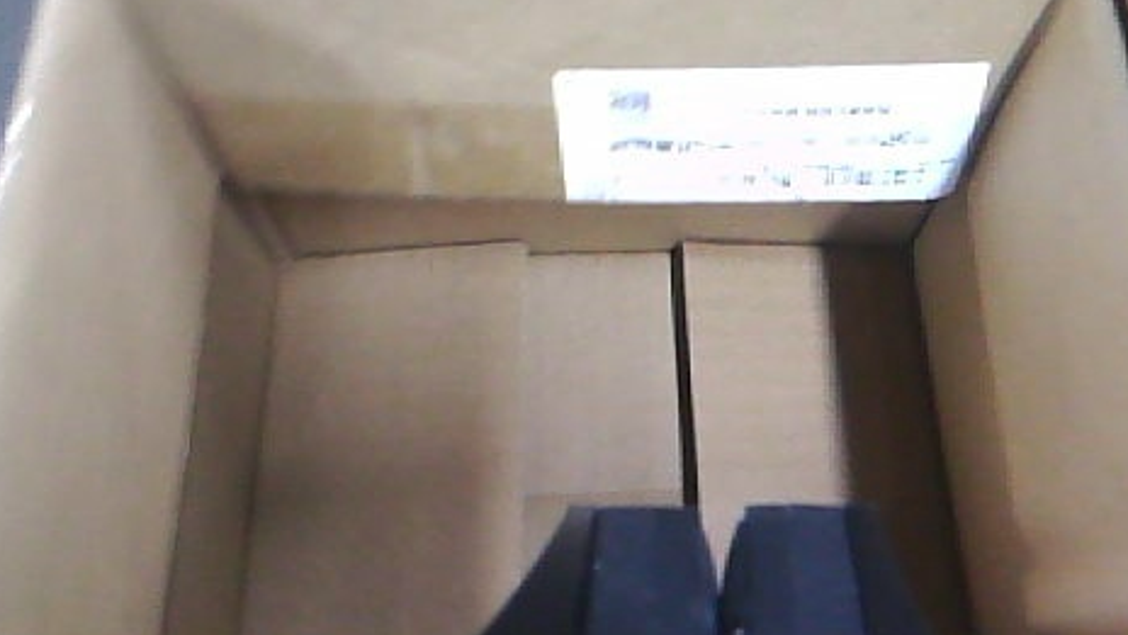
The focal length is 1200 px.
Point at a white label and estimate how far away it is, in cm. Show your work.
Location: (771, 135)
Edges: (561, 139), (976, 132)
Apparent size = sqrt((976 - 561)**2 + (139 - 132)**2) = 415 px
Actual size ~ 10.2 cm
Distance = focal length * actual size / apparent size = 1200 * 10.2 / 415 = 29.5 cm
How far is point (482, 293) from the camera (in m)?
0.34
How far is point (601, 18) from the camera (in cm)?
25.0
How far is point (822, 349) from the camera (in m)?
0.35
